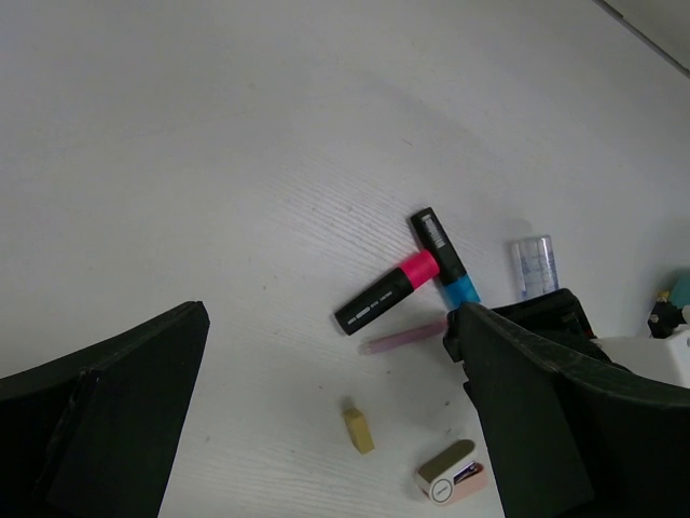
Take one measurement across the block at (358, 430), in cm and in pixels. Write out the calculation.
True size ≈ 3.9 cm
Edge pixels: (351, 408), (366, 453)
Size in the image = sqrt((366 - 351)^2 + (453 - 408)^2) = 47 px
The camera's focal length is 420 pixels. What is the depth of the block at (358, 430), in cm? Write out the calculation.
Depth = focal length * true size / size in the image = 420 * 3.9 / 47 = 34.9 cm
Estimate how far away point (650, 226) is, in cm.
50.7
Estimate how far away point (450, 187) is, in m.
0.416
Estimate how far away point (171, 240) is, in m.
0.331
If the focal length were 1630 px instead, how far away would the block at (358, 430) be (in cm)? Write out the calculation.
Depth = focal length * true size / size in the image = 1630 * 3.9 / 47 = 135.3 cm
